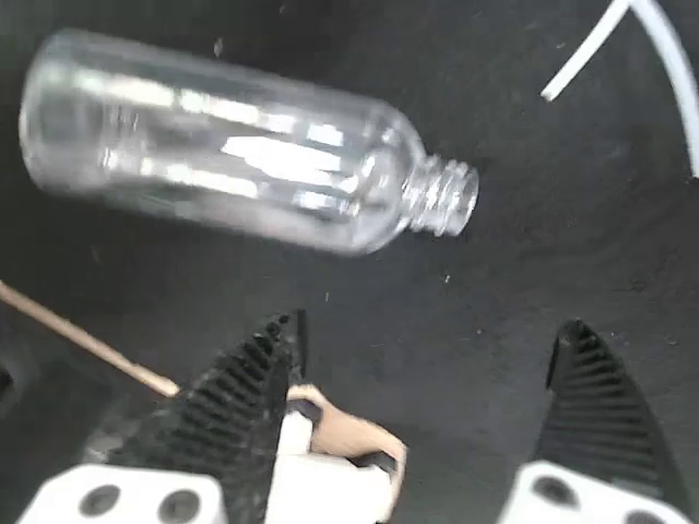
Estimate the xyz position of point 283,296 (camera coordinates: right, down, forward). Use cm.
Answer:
(-2.3, 1.5, 19.2)

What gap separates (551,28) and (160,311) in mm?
168

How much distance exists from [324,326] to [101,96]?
0.367ft

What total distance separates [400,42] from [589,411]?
0.101m

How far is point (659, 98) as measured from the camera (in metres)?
0.139

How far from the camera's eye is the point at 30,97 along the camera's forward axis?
0.149m

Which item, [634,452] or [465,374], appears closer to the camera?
[634,452]

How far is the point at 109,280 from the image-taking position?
0.193m

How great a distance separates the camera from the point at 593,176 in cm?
15.4

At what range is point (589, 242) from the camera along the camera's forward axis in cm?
16.9

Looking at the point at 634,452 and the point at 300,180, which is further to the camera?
the point at 300,180

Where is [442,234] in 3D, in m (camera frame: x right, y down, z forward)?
(0.034, -0.008, 0.169)

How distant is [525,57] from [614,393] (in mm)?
89

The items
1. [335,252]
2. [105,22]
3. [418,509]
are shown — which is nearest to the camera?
[105,22]

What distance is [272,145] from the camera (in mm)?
151

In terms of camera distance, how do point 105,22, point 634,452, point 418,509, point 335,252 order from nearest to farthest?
point 634,452 < point 105,22 < point 335,252 < point 418,509

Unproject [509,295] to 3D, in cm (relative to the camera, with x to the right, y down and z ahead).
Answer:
(6.2, 1.4, 18.4)

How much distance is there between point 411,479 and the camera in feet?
0.868

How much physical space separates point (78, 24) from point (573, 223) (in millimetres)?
161

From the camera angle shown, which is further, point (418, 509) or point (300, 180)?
point (418, 509)

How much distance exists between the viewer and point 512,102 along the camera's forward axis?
142 mm

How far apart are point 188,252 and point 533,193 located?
0.121 metres

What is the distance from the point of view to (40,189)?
0.171 m
